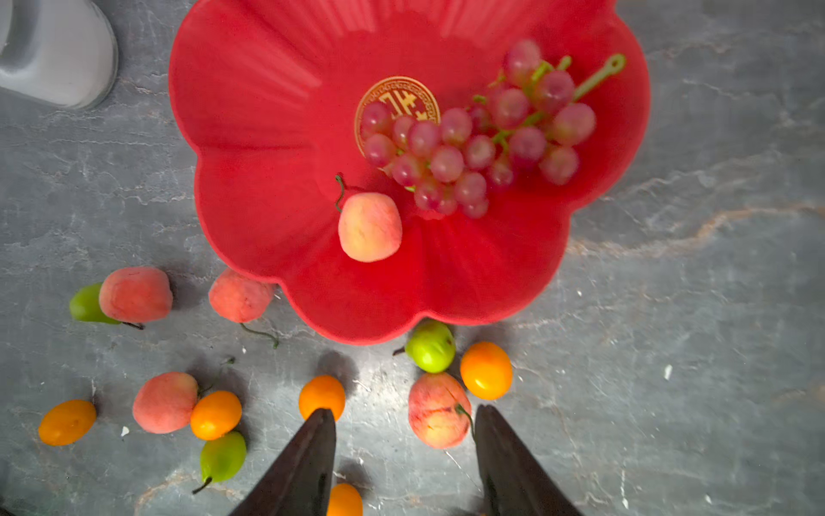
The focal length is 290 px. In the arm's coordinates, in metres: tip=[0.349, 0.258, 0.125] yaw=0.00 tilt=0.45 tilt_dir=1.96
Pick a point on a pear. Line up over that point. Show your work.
Pear: pixel (431, 345)
Going straight down, the gripper lands at: (426, 333)
Error right in the image ~ 0.004 m
Error up in the image ~ -0.006 m
Image right, in the arm's axes = (cos(yaw), sin(yaw)) = (cos(0.00), sin(0.00)) = (1.000, 0.000)
Image up, in the arm's axes = (-sin(yaw), cos(yaw)) = (0.000, 1.000)
Move = error right * image right + error up * image up = 0.004 * (1.000, 0.000) + (-0.006) * (0.000, 1.000) = (0.004, -0.006) m
New position = tip + move = (0.349, 0.258) + (0.004, -0.006) = (0.353, 0.252) m
Length of the move = sqrt(0.004**2 + (-0.006)**2) = 0.007 m
Lined up already (within 0.02 m)? 0.007 < 0.02, so yes
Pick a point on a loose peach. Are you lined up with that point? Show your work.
Loose peach: pixel (440, 412)
Going straight down, the gripper lands at: (426, 333)
Error right in the image ~ 0.010 m
Error up in the image ~ -0.042 m
Image right, in the arm's axes = (cos(yaw), sin(yaw)) = (cos(0.00), sin(0.00)) = (1.000, 0.000)
Image up, in the arm's axes = (-sin(yaw), cos(yaw)) = (0.000, 1.000)
Move = error right * image right + error up * image up = 0.010 * (1.000, 0.000) + (-0.042) * (0.000, 1.000) = (0.010, -0.042) m
New position = tip + move = (0.349, 0.258) + (0.010, -0.042) = (0.359, 0.216) m
Length of the move = sqrt(0.010**2 + (-0.042)**2) = 0.043 m
Lined up (within 0.02 m)? 0.043 >= 0.02, so no
